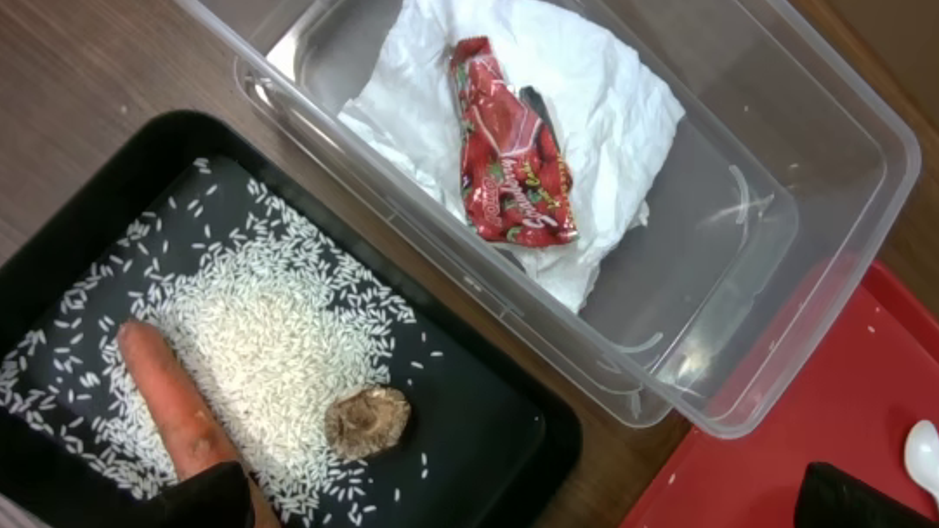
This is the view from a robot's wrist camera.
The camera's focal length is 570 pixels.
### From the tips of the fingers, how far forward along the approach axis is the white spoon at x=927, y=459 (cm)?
Close to 22.8 cm.

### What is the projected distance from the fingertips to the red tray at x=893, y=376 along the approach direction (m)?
Roughly 0.260 m ahead of the tips.

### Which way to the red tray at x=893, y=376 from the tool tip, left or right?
Pretty sure it's right.

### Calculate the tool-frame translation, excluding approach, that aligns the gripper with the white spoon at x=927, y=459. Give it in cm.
The gripper should go 27.8 cm to the right and 20.3 cm down.

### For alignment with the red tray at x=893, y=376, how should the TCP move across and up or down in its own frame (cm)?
Aligning the claw with the red tray at x=893, y=376 in the gripper frame takes 25.8 cm to the right and 15.5 cm down.

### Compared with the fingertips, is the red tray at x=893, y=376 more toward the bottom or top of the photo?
The red tray at x=893, y=376 is nearer the top of the photo than the fingertips.

